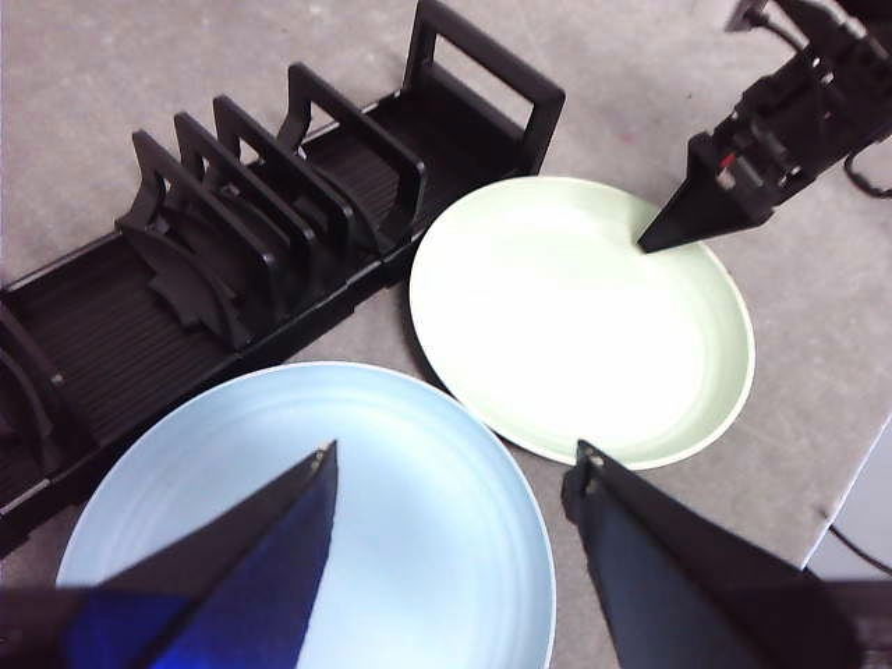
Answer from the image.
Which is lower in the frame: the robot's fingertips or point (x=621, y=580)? In the frame, point (x=621, y=580) appears lower than the robot's fingertips.
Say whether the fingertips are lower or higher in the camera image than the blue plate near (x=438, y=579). In the camera image, the fingertips appear higher than the blue plate near (x=438, y=579).
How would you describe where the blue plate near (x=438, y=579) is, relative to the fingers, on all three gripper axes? Travel 0 in to the left, 5 in down and 5 in forward.
